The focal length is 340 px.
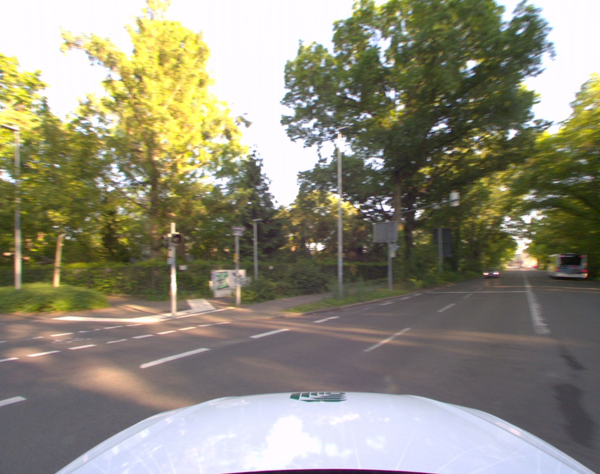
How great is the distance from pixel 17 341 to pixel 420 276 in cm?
2370

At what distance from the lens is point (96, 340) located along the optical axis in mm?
8466

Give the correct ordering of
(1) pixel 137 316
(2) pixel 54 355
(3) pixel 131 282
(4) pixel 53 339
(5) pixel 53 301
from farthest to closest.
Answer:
(3) pixel 131 282
(5) pixel 53 301
(1) pixel 137 316
(4) pixel 53 339
(2) pixel 54 355

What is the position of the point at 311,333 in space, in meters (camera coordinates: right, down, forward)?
(0.31, 2.46, 8.52)

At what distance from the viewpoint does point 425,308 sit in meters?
13.1

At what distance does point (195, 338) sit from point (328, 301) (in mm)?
8519

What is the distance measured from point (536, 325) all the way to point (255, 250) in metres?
16.2

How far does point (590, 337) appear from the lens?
22.0 feet

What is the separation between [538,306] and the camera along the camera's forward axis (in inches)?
469

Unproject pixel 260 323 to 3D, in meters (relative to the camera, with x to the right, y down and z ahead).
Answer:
(-1.24, 2.73, 10.54)

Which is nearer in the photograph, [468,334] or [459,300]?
[468,334]

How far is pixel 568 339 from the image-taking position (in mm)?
6497

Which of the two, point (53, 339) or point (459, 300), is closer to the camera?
point (53, 339)

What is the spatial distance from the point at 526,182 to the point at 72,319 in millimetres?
37658

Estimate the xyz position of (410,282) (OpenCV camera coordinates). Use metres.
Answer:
(8.03, 3.29, 23.80)

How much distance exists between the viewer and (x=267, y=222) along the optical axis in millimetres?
27059

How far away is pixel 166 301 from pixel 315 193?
33.6 ft

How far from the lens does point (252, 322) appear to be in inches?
434

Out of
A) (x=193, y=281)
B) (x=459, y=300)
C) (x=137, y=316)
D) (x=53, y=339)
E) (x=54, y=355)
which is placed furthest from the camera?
(x=193, y=281)

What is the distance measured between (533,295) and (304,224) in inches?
1184

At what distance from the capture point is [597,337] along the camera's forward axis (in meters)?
6.62

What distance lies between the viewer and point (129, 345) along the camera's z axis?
7622mm
